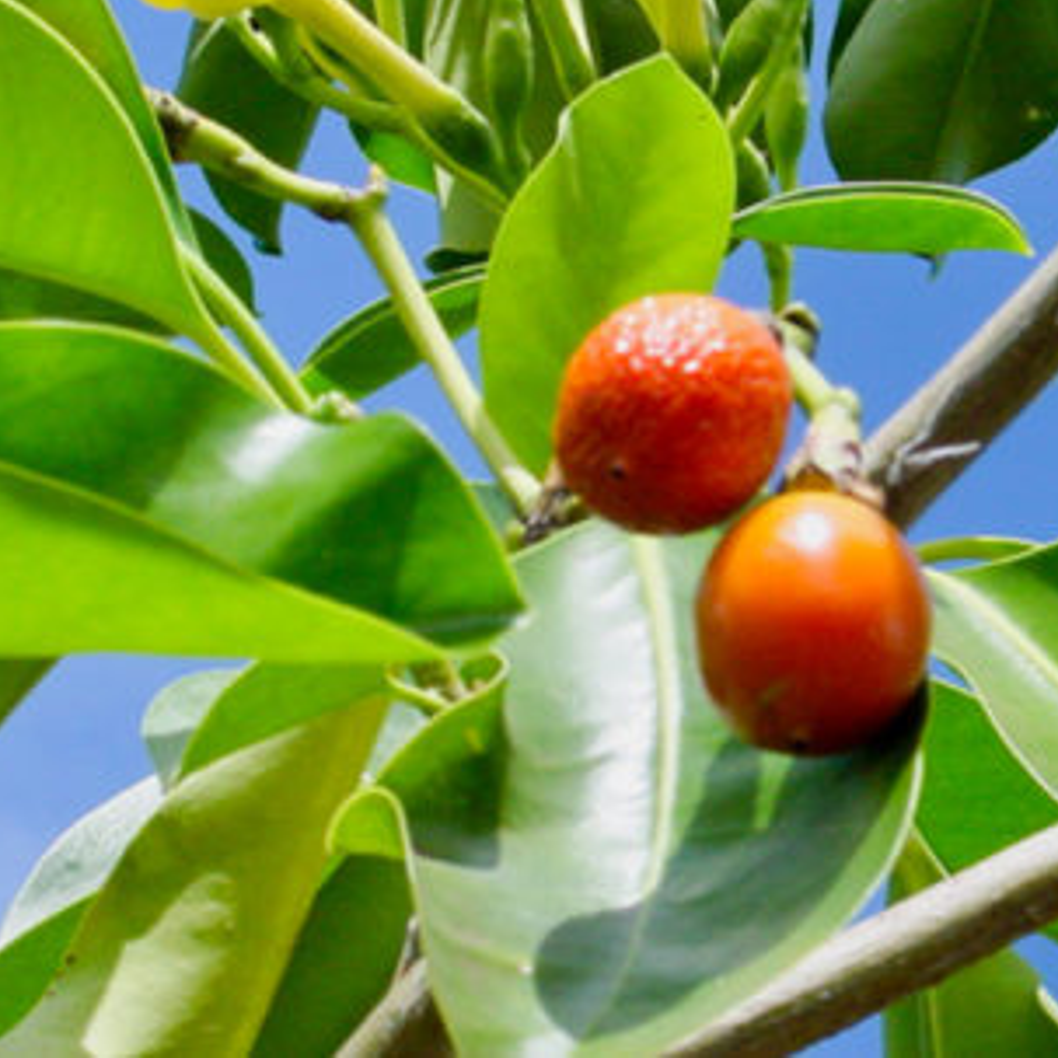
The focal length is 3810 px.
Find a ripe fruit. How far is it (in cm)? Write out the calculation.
Position in the image: (811, 623)
Edges: (808, 752), (818, 490)
Span in pixels = sqrt((818 - 808)^2 + (752 - 490)^2) = 262 px
Actual span: about 2.3 cm
Distance = focal length * actual span / span in pixels = 3810 * 2.3 / 262 = 33.4 cm
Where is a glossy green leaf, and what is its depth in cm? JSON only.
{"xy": [165, 473], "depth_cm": 32.6}
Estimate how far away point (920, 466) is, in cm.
41.6
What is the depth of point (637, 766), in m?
0.354
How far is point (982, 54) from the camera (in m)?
0.548
